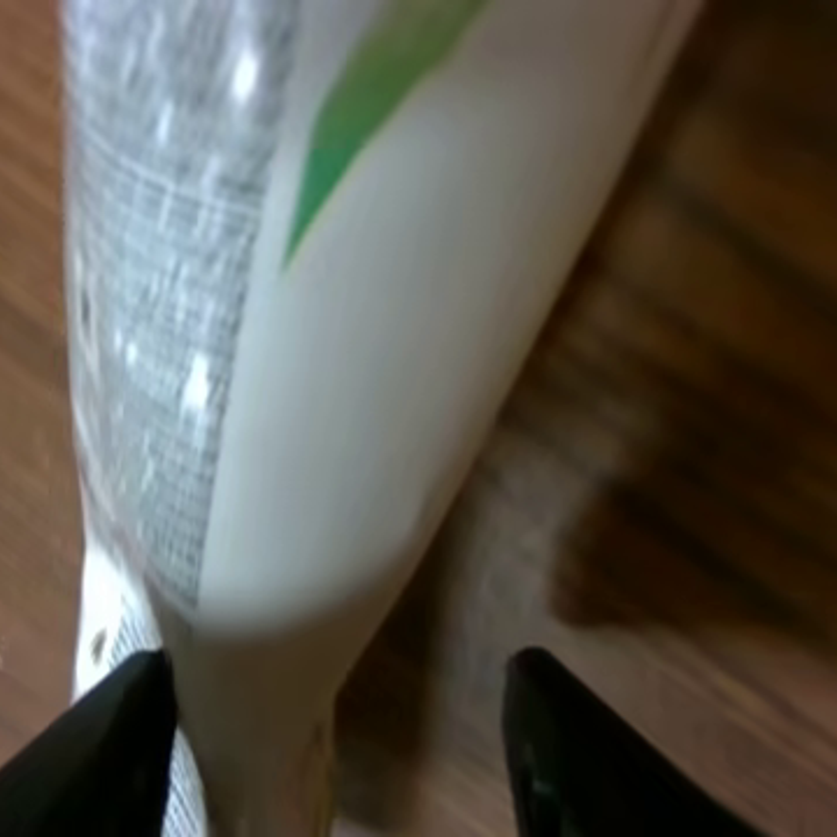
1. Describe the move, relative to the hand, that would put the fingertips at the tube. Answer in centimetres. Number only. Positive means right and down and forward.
[0.1, -6.5, -0.3]
